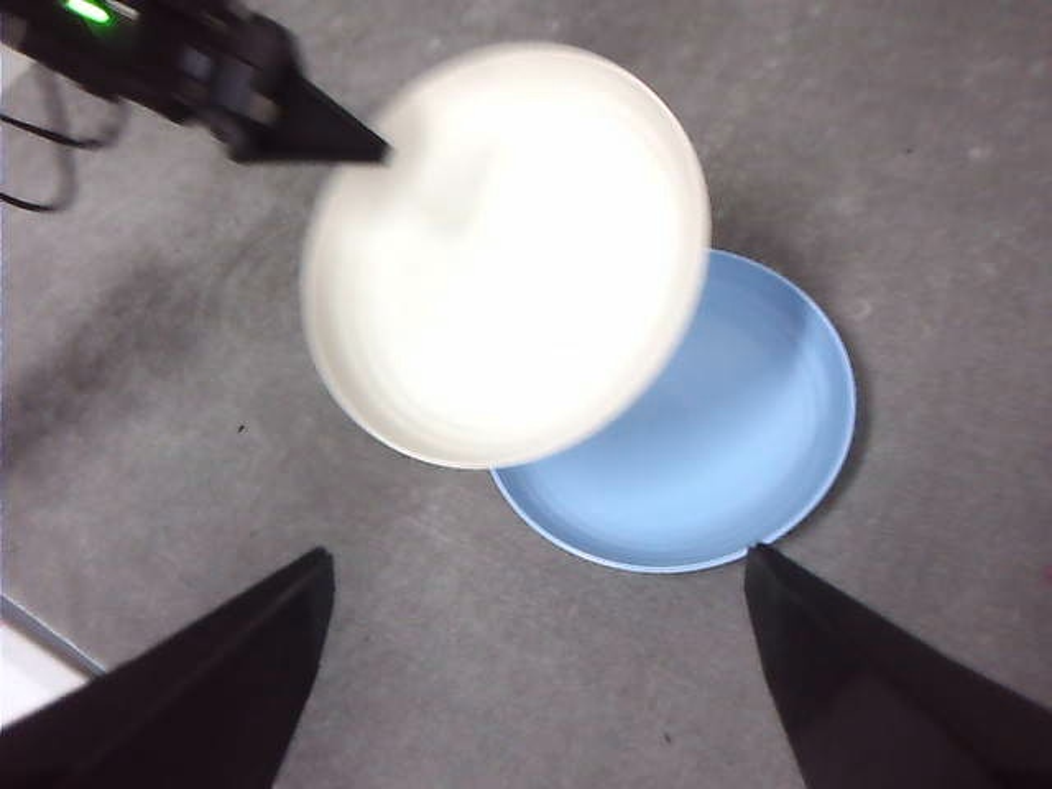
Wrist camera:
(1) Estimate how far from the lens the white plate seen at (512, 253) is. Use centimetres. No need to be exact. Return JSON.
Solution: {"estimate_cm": 36}
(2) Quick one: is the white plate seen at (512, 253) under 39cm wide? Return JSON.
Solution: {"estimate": true}
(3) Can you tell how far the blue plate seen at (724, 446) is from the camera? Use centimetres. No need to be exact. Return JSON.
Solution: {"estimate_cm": 40}
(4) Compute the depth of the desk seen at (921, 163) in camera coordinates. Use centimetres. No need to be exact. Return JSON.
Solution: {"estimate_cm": 47}
